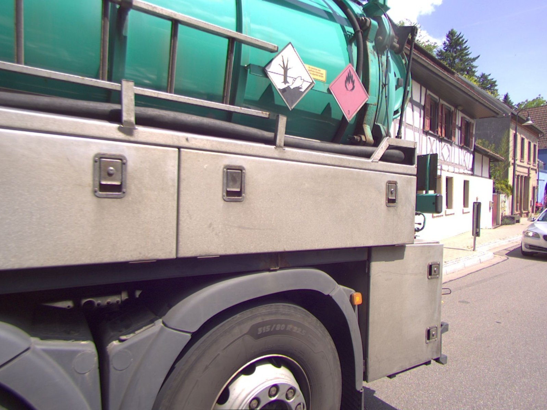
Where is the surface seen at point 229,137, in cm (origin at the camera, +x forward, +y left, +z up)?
(123, 16, 24)

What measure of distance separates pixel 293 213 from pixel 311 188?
24 cm

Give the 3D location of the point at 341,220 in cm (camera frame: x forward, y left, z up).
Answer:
(166, -33, -8)

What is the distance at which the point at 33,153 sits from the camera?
1.10 m

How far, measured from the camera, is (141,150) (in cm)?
136

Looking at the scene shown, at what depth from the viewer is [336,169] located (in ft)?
5.33

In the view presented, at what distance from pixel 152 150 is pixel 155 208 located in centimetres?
24

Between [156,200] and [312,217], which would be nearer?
[156,200]

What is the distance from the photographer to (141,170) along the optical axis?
4.44 feet

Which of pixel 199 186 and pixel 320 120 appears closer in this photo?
pixel 199 186

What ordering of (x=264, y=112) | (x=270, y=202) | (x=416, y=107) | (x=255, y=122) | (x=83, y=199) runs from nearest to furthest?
(x=83, y=199)
(x=270, y=202)
(x=264, y=112)
(x=255, y=122)
(x=416, y=107)

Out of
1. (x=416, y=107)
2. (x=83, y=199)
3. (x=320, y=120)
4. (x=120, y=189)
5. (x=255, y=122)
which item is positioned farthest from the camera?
(x=416, y=107)

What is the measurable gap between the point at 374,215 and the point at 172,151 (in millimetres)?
1070

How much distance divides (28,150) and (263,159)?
831 mm

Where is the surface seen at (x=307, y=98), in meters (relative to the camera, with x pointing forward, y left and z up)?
(2.08, -0.20, 0.63)

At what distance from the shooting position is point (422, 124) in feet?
8.40

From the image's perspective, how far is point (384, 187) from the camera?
6.03 feet

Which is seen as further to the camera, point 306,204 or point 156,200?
point 306,204

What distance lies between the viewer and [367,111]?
89.8 inches

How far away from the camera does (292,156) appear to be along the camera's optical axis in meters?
1.60

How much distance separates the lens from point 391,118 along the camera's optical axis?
2.47 m

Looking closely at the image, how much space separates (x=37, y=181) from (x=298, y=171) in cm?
101

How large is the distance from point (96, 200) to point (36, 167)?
218 mm
